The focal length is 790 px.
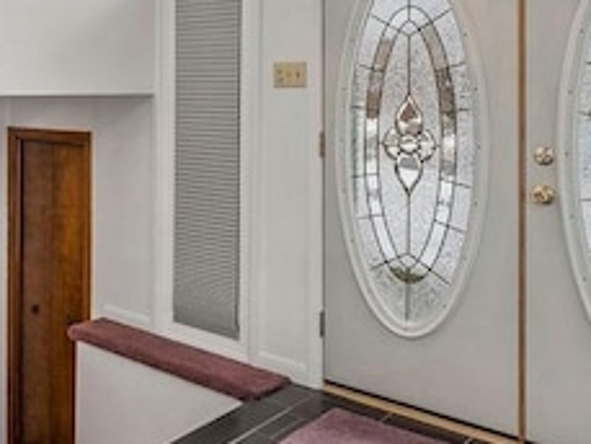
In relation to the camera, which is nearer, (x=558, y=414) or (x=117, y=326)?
(x=558, y=414)

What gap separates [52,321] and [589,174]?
2899 millimetres

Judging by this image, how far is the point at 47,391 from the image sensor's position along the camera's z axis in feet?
15.2

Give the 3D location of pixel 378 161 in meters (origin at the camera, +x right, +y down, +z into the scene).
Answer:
(0.32, -0.26, 3.42)

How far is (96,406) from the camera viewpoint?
416 cm

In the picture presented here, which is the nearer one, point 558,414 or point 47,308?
point 558,414

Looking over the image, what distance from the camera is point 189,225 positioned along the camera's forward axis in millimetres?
3886

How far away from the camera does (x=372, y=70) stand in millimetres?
3361

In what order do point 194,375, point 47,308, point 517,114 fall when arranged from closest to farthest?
point 517,114
point 194,375
point 47,308

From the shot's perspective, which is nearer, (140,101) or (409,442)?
(409,442)

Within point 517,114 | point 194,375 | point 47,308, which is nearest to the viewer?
point 517,114

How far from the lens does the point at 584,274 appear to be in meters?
3.07

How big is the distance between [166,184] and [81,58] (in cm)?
83

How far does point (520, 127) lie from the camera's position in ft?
10.2

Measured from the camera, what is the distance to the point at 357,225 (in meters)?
3.49

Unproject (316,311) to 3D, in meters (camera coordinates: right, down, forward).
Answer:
(0.06, 0.37, 3.61)

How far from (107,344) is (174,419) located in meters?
0.48

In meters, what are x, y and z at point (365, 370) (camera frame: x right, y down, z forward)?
(0.25, 0.59, 3.57)

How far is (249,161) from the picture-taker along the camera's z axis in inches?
144

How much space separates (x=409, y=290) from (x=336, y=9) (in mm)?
1180

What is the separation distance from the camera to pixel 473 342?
10.9 ft

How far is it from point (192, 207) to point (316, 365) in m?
0.90

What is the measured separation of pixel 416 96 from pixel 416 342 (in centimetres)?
97
